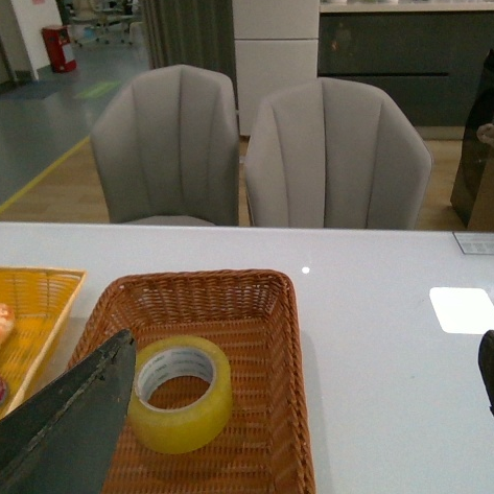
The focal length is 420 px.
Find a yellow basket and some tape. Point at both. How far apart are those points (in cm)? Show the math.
Yellow basket: at (41, 295), depth: about 59.2 cm
Tape: at (166, 430), depth: about 37.9 cm
Gap in the image plane: about 25.5 cm
Depth gap = 59.2 - 37.9 = 21.3 cm
Total distance = sqrt(gap in the image plane^2 + depth gap^2) = sqrt(25.5^2 + 21.3^2) = 33.2 cm
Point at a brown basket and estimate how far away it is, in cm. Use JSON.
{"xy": [243, 310], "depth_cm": 57.1}
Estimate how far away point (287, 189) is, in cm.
110.4
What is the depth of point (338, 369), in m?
0.515
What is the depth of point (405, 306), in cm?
62.4
